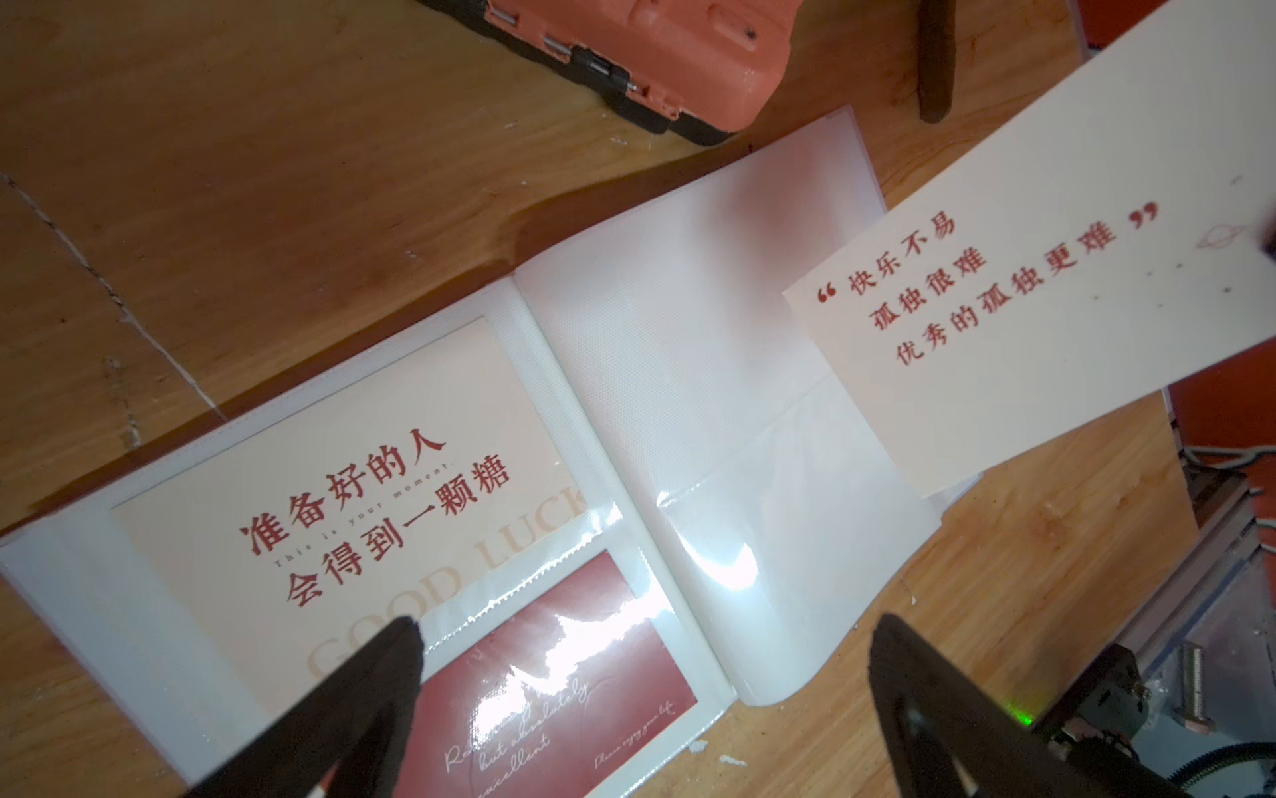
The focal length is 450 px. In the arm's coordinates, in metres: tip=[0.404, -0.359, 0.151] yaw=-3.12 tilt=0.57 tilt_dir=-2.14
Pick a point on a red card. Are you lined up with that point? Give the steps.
Red card: pixel (565, 691)
Going straight down, the gripper lands at: (560, 504)
Offset right in the picture ~ 0.002 m
Offset up in the picture ~ -0.084 m
Picture right, in the arm's axes = (cos(yaw), sin(yaw)) = (cos(-3.12), sin(-3.12)) = (-1.000, -0.022)
Picture up, in the arm's axes = (-sin(yaw), cos(yaw)) = (0.022, -1.000)
Move = offset right * picture right + offset up * picture up = 0.002 * (-1.000, -0.022) + (-0.084) * (0.022, -1.000) = (-0.004, 0.084) m
Goal = tip + move = (0.404, -0.359) + (-0.004, 0.084) = (0.400, -0.275) m
Length of the move = sqrt((-0.004)**2 + 0.084**2) = 0.084 m
Lined up (within 0.02 m)? 0.084 >= 0.02, so no
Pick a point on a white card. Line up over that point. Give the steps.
White card: pixel (985, 336)
Going straight down, the gripper lands at: (560, 504)
Offset right in the picture ~ 0.134 m
Offset up in the picture ~ 0.065 m
Picture right, in the arm's axes = (cos(yaw), sin(yaw)) = (cos(-3.12), sin(-3.12)) = (-1.000, -0.022)
Picture up, in the arm's axes = (-sin(yaw), cos(yaw)) = (0.022, -1.000)
Move = offset right * picture right + offset up * picture up = 0.134 * (-1.000, -0.022) + 0.065 * (0.022, -1.000) = (-0.133, -0.068) m
Goal = tip + move = (0.404, -0.359) + (-0.133, -0.068) = (0.271, -0.427) m
Length of the move = sqrt((-0.133)**2 + (-0.068)**2) = 0.149 m
Lined up before the move (within 0.02 m)? 0.149 >= 0.02, so no
